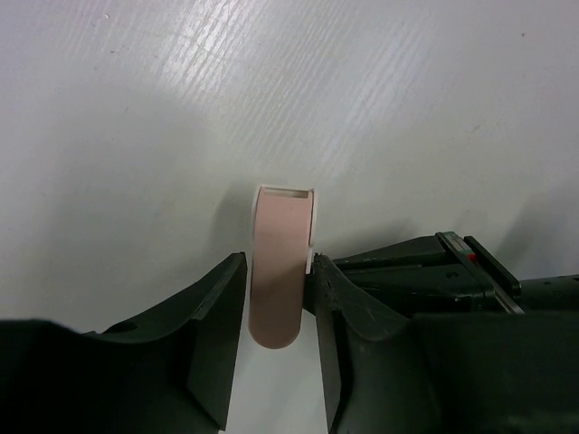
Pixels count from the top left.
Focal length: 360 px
Q1. Tell me the distance from the camera to pixel (472,99).
A1. roughly 22.6 cm

Q2. What is the Euclidean distance between pixel (232,249) and pixel (53,165)?
A2. roughly 9.4 cm

Q3. how far pixel (390,302) from pixel (281,412)
A3. roughly 13.7 cm

Q4. I want to know how far pixel (232,249) is from the camera.
A4. roughly 19.9 cm

Q5. If you measured from the camera, how much farther would pixel (281,412) be than pixel (390,302)?
A5. roughly 8.3 cm

Q6. Please report the distance between the lens and pixel (23,157).
A6. roughly 15.5 cm

Q7. Tell me the distance from the camera to pixel (53,165).
A7. roughly 15.9 cm

Q8. Pixel (52,247) to pixel (23,157), how far?
A8. roughly 4.3 cm

